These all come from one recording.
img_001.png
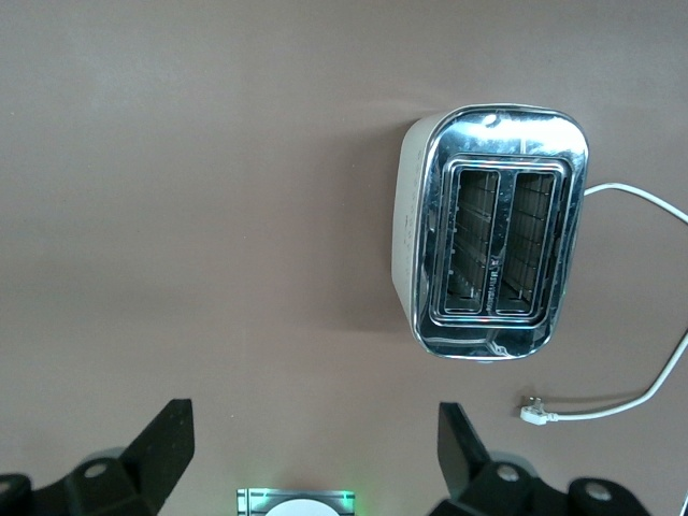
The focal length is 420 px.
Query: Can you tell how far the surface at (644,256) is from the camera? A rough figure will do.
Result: 59 centimeters
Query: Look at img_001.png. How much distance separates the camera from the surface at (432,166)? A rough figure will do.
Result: 37 centimeters
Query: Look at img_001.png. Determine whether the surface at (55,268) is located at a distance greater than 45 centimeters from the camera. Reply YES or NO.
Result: YES
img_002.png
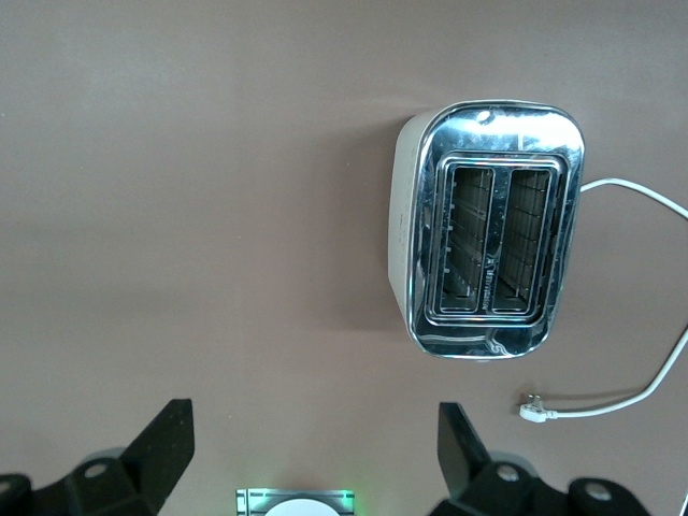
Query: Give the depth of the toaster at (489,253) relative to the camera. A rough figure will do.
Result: 39 centimeters
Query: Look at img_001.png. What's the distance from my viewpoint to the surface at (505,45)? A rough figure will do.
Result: 51 centimeters
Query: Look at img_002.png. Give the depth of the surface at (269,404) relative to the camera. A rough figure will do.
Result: 64 centimeters
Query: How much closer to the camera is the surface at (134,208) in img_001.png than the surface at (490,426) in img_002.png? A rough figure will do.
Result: 11 centimeters
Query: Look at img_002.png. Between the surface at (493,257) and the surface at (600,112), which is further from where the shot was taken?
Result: the surface at (600,112)
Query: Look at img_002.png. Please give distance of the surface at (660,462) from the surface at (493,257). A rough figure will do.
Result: 60 centimeters
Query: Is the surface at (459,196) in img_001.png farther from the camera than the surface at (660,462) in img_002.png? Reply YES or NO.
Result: NO
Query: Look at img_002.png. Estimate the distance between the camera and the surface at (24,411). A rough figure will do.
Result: 63 centimeters
